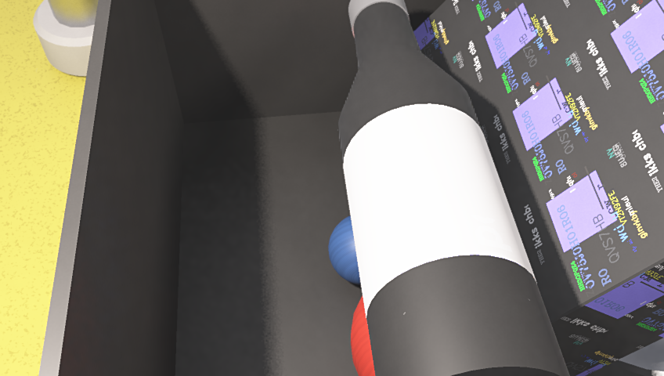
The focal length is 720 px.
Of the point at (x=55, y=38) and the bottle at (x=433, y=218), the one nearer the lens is the bottle at (x=433, y=218).
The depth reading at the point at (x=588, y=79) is 30.0 centimeters.
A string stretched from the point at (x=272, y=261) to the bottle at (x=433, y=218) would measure 19.1 centimeters.
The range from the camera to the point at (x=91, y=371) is 22.8 centimeters.
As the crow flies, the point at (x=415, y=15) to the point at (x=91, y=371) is 28.9 centimeters.
